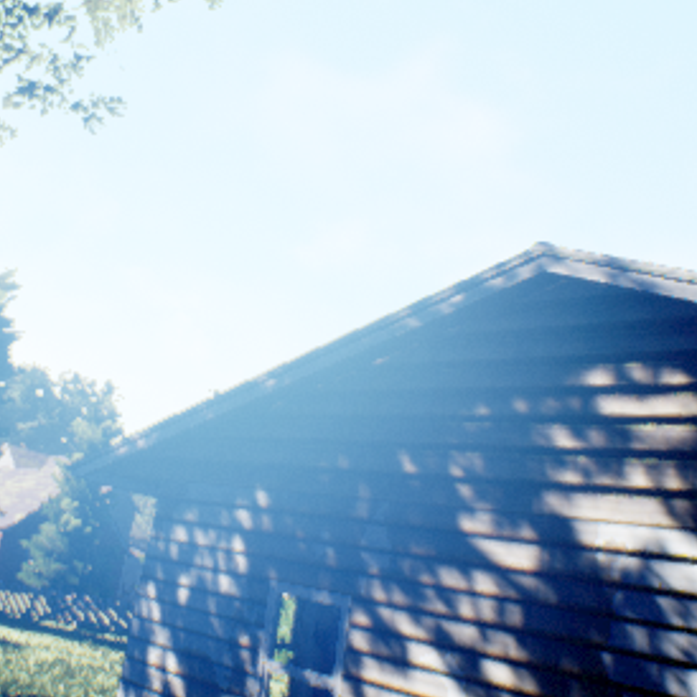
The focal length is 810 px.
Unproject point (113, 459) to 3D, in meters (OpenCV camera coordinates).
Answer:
(-3.05, 1.43, 10.28)

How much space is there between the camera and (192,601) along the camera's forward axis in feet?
31.2

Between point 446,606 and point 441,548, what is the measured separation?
0.50 m

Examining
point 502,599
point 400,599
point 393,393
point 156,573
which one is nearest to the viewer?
point 502,599

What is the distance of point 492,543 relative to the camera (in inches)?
304

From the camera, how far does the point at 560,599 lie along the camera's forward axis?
727cm

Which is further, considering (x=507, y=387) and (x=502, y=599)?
(x=507, y=387)

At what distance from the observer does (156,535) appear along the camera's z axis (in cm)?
1015

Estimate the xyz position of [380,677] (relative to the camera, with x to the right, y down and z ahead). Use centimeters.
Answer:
(21, 296, 794)

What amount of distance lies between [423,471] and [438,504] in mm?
354

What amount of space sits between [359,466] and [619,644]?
281 centimetres

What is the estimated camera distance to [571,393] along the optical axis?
7722 mm

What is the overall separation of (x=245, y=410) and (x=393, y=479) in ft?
7.02

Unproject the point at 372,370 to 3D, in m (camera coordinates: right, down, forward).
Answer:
(0.20, 0.21, 9.02)

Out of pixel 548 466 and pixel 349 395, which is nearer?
pixel 548 466

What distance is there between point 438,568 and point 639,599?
66.5 inches

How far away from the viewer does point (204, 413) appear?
955cm

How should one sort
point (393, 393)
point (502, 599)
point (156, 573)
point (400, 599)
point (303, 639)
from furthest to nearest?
point (303, 639) > point (156, 573) > point (393, 393) > point (400, 599) > point (502, 599)

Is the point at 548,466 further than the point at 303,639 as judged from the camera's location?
No

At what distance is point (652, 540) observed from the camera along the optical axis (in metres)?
7.02

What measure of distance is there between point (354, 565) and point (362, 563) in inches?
3.6

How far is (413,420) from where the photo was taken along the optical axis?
8543mm

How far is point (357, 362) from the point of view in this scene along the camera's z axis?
901cm
